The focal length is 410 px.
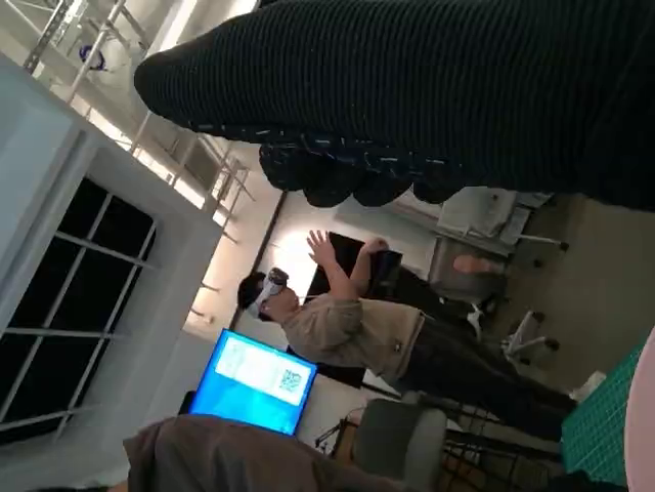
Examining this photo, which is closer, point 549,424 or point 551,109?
point 551,109

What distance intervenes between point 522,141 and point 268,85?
48 mm

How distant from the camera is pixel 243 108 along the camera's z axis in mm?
85

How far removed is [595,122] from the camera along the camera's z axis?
5.9cm

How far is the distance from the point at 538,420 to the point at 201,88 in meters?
1.483

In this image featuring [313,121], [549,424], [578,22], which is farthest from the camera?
[549,424]

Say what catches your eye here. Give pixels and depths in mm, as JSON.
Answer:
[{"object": "person", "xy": [348, 328], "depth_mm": 1327}]

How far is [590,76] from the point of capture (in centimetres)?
5.8

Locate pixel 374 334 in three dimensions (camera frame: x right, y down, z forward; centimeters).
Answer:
(15.7, 29.7, 135.6)

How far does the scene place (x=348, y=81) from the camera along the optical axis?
0.074 metres

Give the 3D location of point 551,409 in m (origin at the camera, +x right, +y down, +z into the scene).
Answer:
(0.698, 0.512, 1.272)

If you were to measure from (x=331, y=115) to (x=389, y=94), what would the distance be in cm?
1.2

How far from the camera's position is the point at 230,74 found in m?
0.083

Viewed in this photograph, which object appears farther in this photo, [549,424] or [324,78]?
[549,424]

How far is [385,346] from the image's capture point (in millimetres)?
1330

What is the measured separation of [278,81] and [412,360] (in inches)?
51.95

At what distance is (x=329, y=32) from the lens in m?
0.074

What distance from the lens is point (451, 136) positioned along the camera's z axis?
0.231 ft
